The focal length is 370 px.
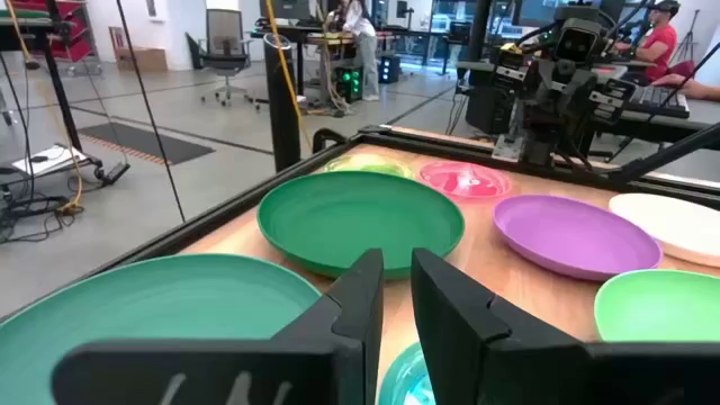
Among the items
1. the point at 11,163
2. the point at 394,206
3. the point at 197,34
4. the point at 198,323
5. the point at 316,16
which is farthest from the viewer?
the point at 197,34

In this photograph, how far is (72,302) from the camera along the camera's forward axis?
28.2cm

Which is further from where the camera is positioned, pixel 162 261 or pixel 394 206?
pixel 394 206

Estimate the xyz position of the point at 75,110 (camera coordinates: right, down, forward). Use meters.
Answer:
(-3.255, -1.085, 4.084)

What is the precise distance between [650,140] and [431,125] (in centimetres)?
344.0

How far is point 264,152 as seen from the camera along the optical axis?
10.915ft

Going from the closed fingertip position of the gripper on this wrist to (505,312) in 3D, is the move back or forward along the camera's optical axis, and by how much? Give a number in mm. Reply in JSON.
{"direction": "back", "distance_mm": 43}

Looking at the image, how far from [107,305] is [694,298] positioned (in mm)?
551

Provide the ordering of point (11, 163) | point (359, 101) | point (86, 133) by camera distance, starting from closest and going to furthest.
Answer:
point (11, 163) < point (86, 133) < point (359, 101)

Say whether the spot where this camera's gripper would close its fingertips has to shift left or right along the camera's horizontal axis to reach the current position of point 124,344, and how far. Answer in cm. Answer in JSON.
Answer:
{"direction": "left", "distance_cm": 3.3}

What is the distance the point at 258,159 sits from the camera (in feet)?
10.402

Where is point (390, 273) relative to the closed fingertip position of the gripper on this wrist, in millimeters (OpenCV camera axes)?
(18, 50, 262)

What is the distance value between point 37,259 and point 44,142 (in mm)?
1649

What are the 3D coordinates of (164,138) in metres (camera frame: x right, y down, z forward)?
(-1.918, -0.653, 3.504)

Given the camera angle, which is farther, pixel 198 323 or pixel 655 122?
pixel 655 122

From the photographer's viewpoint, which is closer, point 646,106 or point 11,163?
point 646,106

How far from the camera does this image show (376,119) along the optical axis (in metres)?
4.460

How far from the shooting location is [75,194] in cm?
236.0

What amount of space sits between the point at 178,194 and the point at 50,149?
1046 millimetres

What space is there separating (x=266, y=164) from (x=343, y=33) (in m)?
2.768

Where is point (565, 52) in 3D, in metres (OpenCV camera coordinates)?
(0.289, -0.221, 0.516)

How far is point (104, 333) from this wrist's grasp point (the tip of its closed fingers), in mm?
286

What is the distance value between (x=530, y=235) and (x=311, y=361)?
503 millimetres

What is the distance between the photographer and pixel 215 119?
4.212 metres

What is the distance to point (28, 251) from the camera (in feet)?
6.086

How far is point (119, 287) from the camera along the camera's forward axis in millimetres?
308

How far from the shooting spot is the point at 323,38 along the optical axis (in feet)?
15.121
